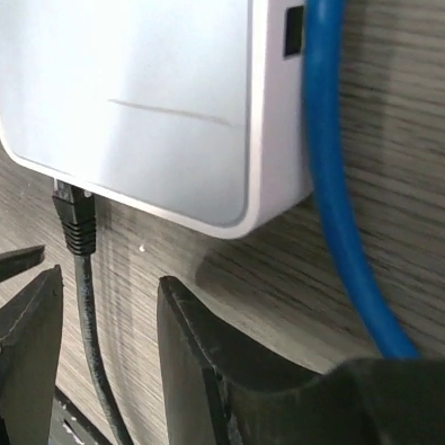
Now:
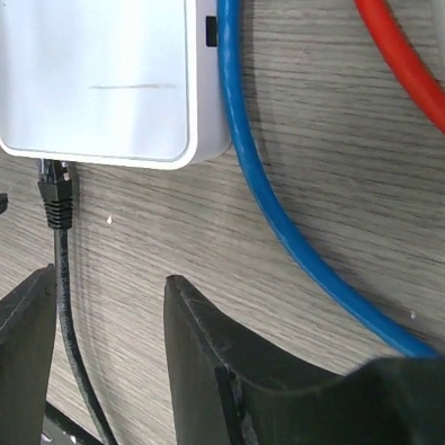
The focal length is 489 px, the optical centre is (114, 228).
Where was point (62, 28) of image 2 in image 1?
[69, 9]
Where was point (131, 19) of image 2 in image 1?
[164, 8]
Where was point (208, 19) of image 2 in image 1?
[291, 13]
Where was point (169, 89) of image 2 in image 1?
[219, 125]
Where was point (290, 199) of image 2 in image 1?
[397, 288]
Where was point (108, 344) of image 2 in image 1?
[140, 379]
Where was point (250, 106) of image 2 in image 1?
[350, 145]
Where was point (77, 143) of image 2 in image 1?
[93, 169]
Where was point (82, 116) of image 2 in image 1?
[99, 136]
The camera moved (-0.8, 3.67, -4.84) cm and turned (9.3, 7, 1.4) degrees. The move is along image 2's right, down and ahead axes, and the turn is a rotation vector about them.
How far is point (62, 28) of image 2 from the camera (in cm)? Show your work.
Match in image 1: (69, 9)
Lens distortion: small
Corrected for the turn = (69, 9) rotated by (-9.3, -7, -1.4) degrees = (8, 97)
Parallax in y = 97 - 28 = 69 px
Pixels from centre = 97 - 228 = -131 px
Depth = (focal length * move down - pixels from centre * move ahead) / parallax = (489 * 3.67 - (-131) * (-4.84)) / 69 = (1794.63 - 634.04) / 69 = 1160.59 / 69 = 16.8 cm
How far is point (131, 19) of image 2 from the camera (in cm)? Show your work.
Match in image 1: (164, 8)
Lens distortion: small
Corrected for the turn = (164, 8) rotated by (-9.3, -7, -1.4) degrees = (99, 98)
Parallax in y = 98 - 19 = 79 px
Pixels from centre = 98 - 228 = -130 px
Depth = (focal length * move down - pixels from centre * move ahead) / parallax = (489 * 3.67 - (-130) * (-4.84)) / 79 = (1794.63 - 629.2) / 79 = 1165.43 / 79 = 14.8 cm
